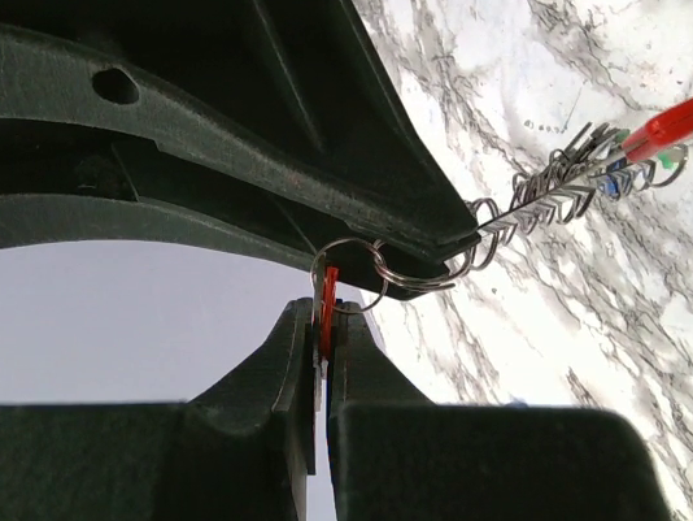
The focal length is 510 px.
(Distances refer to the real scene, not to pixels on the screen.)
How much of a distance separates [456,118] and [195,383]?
46.8cm

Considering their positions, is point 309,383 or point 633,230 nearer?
point 309,383

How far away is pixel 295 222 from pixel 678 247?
30.2cm

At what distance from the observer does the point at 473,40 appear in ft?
1.517

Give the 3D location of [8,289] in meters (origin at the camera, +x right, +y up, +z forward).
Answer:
(-0.443, -0.037, 0.664)

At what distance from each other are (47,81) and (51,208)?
0.040m

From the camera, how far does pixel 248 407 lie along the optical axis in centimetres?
7.7

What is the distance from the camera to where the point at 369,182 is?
11.2 centimetres

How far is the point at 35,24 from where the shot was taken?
0.104 meters

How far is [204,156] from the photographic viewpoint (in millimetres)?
111

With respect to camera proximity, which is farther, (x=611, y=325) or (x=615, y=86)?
(x=611, y=325)

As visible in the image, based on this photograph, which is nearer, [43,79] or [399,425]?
[399,425]

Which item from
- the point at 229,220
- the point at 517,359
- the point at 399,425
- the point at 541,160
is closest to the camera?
the point at 399,425

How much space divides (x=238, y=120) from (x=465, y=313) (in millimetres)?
479

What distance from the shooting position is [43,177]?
129mm

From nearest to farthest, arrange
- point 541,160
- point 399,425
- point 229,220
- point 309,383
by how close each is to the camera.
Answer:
point 399,425 < point 309,383 < point 229,220 < point 541,160

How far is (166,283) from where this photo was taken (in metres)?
0.735

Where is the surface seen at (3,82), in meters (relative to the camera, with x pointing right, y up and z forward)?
(-0.068, 0.035, 0.099)

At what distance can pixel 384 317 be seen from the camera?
74.2 centimetres

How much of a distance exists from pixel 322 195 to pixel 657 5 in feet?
1.038

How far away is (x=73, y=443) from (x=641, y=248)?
39.0 centimetres

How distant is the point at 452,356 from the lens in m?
0.601

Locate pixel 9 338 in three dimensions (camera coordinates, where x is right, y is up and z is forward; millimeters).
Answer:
(-422, -97, 636)
